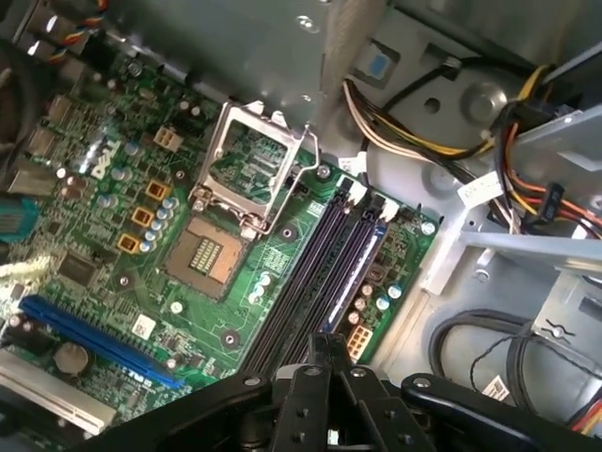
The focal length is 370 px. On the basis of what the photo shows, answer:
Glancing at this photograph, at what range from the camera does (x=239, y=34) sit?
129mm

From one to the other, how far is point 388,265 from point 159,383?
0.524 ft

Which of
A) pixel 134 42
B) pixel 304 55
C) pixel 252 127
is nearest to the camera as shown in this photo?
pixel 304 55

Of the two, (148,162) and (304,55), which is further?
(148,162)

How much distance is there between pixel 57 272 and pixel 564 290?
0.941 ft

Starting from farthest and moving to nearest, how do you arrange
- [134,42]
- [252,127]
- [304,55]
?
[134,42] → [252,127] → [304,55]

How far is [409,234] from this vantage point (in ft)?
0.741

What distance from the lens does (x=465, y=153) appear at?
21.7cm

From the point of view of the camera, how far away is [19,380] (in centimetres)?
21.6

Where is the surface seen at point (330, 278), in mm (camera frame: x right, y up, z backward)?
(17, -28, -221)

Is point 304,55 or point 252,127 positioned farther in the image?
point 252,127

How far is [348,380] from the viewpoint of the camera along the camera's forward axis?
0.109 meters

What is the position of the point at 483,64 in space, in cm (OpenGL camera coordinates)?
(11.4, 10.3, -22.9)

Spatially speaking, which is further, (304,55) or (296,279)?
(296,279)

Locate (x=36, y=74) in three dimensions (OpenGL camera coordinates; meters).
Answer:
(-0.120, 0.070, -0.166)

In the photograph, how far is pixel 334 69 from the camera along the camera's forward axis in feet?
0.494

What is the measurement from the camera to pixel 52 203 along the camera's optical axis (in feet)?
0.751

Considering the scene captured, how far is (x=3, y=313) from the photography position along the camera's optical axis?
9.06 inches

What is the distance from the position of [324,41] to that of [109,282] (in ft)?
0.648

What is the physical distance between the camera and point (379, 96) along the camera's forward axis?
0.233m

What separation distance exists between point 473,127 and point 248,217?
0.152m

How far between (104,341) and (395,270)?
0.180m

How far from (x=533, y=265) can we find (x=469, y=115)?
9.9 centimetres
